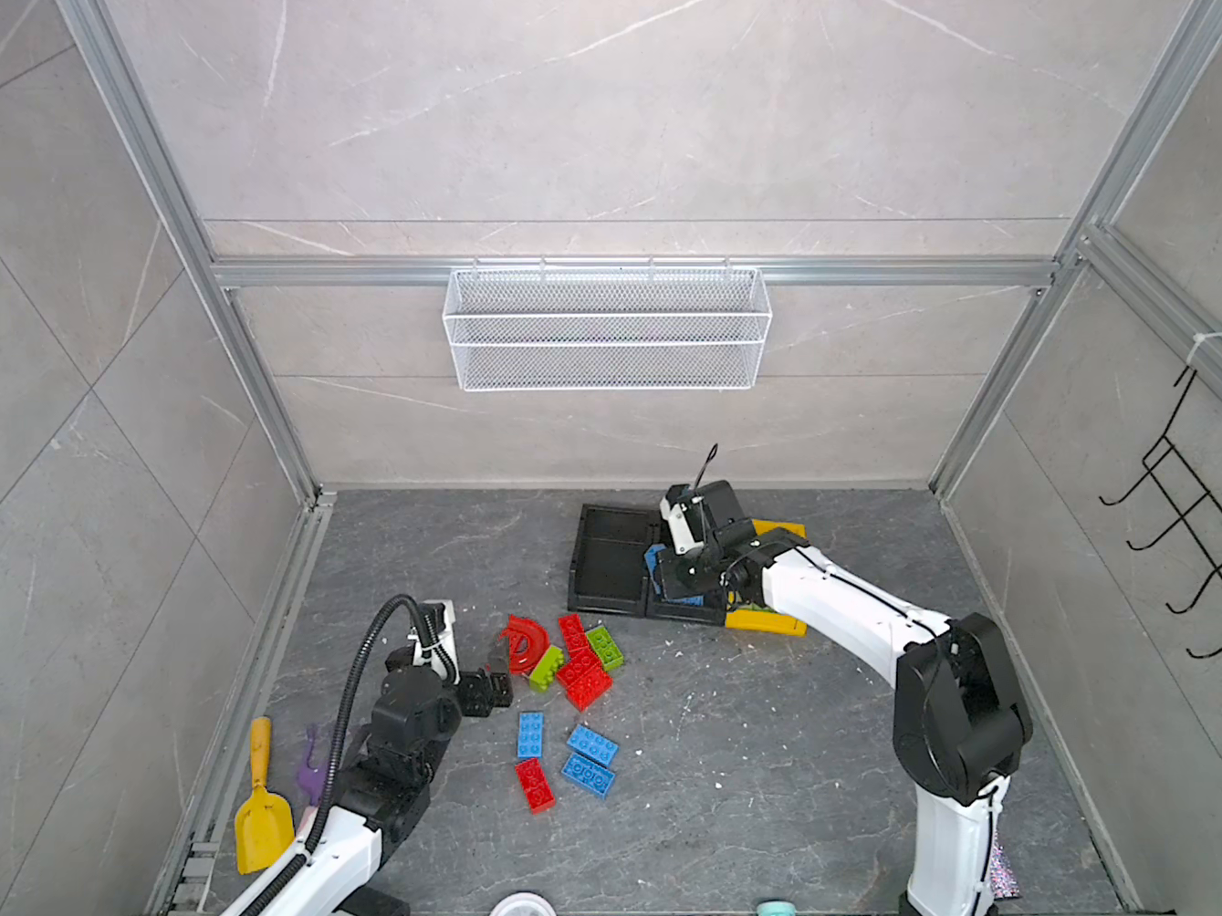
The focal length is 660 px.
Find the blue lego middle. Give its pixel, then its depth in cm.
(582, 740), 90.5 cm
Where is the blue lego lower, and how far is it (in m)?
(593, 775), 0.870 m
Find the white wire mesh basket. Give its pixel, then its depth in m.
(650, 336), 0.958 m
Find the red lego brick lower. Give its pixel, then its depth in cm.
(536, 785), 86.5 cm
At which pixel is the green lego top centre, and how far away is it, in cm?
(611, 656), 99.1 cm
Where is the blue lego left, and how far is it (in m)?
(532, 726), 0.918 m
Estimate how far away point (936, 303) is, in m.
0.996
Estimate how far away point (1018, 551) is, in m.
1.091
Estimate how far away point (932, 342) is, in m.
1.044
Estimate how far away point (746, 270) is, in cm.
91.8
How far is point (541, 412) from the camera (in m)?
1.150
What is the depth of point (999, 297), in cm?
98.5
